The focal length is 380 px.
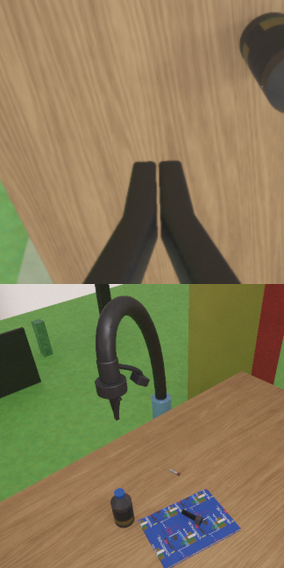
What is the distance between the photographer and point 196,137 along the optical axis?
0.454 meters

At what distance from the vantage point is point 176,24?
0.366 m

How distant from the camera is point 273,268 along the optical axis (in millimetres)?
617

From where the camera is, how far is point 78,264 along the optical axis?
1.933 ft

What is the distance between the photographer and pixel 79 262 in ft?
1.928

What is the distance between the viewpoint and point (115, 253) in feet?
0.291
